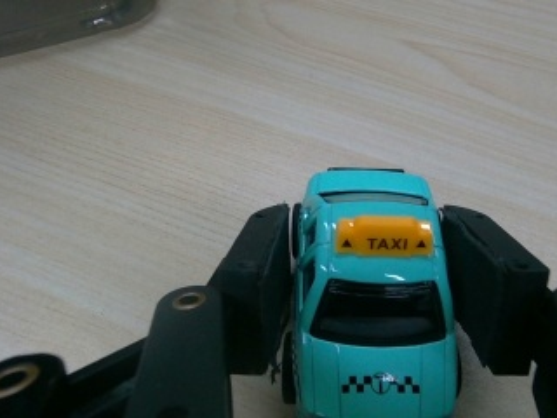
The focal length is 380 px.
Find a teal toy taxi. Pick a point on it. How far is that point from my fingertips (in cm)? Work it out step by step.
Where the fingertips would meet: pixel (363, 230), depth ≈ 11.2 cm
Teal toy taxi: pixel (371, 361), depth ≈ 7.7 cm
Ahead = object depth - fingertip depth = 7.7 - 11.2 = -3.5 cm
Right of the fingertips ≈ -0.1 cm
Down from the fingertips ≈ 2.5 cm
Straight-line distance = √(ahead² + right² + down²) = √((-3.5)² + (-0.1)² + 2.5²) = 4.3 cm
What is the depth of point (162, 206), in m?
0.123
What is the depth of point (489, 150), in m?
0.141
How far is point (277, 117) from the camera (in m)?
0.145
